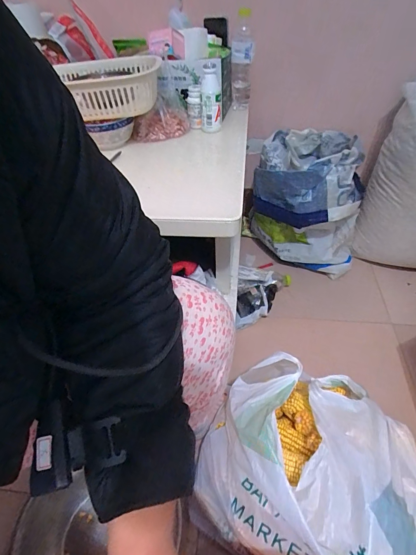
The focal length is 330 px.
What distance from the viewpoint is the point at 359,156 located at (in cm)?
81.0

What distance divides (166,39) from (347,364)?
974mm

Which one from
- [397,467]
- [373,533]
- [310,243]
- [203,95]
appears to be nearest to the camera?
[373,533]

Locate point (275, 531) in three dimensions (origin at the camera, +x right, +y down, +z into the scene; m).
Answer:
(0.102, 0.381, 0.489)

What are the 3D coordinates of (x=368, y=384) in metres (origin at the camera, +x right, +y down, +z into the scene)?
(0.410, 0.274, 0.831)

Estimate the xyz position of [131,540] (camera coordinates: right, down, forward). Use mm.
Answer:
(-55, 189, 233)

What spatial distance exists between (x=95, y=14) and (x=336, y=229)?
970 mm

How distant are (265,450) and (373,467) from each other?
0.179m

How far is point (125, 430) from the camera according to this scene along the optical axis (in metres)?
0.254

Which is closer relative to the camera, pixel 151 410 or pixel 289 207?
pixel 151 410

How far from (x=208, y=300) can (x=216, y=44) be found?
2.810 ft

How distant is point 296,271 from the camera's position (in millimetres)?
1099

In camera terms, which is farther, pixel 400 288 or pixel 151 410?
pixel 400 288

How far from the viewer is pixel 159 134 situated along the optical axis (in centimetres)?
82.4

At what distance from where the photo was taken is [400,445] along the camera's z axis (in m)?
0.589

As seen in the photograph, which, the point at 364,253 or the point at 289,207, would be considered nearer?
the point at 289,207

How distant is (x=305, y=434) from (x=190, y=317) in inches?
16.42

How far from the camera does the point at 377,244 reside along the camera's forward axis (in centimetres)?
102.6

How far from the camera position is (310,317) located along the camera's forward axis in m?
0.970

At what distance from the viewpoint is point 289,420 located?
0.685 m

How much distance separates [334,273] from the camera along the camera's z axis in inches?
41.05

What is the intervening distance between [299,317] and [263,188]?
39.9 cm

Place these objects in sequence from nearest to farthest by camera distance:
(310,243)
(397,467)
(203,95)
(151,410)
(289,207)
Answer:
(151,410)
(397,467)
(203,95)
(289,207)
(310,243)
